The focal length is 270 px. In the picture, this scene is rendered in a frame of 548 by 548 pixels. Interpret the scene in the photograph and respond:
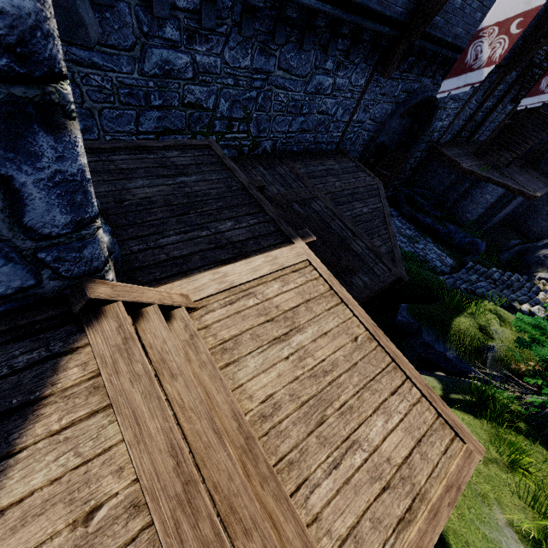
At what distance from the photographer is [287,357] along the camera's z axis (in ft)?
9.46

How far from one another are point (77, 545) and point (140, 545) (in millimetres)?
290

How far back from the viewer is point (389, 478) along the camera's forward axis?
2443 mm

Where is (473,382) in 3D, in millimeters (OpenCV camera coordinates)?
(4640, 2514, 6359)

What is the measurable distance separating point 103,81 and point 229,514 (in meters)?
7.59

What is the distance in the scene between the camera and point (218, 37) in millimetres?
6324

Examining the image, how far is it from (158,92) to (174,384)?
703 cm

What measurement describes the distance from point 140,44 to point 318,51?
5020 millimetres

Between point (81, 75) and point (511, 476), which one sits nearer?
point (511, 476)

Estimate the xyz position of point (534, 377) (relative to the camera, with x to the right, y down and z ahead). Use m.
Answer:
(6.61, 2.62, 6.95)

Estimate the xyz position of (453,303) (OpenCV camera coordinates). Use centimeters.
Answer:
(564, 93, 862)

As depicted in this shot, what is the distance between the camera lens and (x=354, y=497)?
7.41ft

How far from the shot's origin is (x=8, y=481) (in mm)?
1394

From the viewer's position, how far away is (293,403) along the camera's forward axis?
102 inches

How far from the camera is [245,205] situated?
429 centimetres

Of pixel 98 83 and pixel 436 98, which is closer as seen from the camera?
pixel 98 83

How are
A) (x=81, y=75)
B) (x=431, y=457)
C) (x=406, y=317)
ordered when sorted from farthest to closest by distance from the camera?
(x=406, y=317) → (x=81, y=75) → (x=431, y=457)

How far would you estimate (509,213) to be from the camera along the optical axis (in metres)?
22.8

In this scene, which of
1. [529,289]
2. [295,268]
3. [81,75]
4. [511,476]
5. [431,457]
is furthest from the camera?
[529,289]

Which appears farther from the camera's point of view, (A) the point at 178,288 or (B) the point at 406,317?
(B) the point at 406,317

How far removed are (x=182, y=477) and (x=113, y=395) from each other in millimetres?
653

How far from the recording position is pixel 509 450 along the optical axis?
4.81m

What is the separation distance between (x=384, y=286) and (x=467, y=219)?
15415 millimetres
